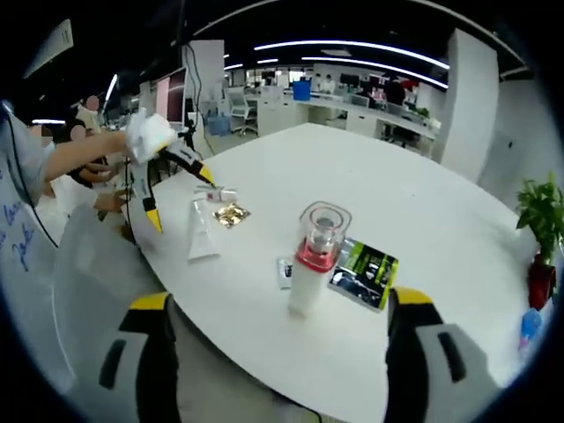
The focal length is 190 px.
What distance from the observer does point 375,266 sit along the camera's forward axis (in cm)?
28.4

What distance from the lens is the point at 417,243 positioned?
0.321 m

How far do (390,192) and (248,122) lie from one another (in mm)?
3444

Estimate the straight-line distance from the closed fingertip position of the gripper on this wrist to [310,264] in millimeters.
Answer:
34

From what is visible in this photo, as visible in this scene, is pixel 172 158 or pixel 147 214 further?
pixel 172 158

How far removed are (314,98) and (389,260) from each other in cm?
355.1

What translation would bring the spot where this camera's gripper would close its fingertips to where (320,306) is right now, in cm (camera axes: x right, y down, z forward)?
(4.6, 8.4, 11.1)

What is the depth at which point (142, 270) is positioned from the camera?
27.3cm

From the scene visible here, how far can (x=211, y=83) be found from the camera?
3342 mm

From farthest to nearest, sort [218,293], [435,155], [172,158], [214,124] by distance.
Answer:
[214,124]
[435,155]
[172,158]
[218,293]

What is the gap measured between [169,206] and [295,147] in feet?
1.744

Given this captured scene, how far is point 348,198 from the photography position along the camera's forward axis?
450 mm

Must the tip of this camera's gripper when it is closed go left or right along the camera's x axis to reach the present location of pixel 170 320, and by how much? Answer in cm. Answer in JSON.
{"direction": "left", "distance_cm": 7.1}

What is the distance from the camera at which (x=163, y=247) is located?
0.319 m

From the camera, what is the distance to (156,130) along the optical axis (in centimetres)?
20.3

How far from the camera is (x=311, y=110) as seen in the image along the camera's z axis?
8.995 ft

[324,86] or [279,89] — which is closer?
[279,89]

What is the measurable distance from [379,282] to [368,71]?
5.594 m

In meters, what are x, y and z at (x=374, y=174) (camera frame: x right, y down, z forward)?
(0.323, -0.124, 0.568)

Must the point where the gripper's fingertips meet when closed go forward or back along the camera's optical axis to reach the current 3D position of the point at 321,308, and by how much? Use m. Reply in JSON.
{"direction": "forward", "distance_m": 0.108}

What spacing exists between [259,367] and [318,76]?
5893 mm

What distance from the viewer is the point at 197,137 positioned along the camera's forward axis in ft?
6.371

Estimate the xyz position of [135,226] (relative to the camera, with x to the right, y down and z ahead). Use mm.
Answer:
(-366, 40, 361)

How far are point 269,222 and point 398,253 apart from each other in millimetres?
275

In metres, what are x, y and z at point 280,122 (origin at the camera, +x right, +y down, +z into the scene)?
(0.004, -1.376, 2.697)

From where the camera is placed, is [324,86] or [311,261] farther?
[324,86]

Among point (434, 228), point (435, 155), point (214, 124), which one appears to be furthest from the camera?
point (214, 124)
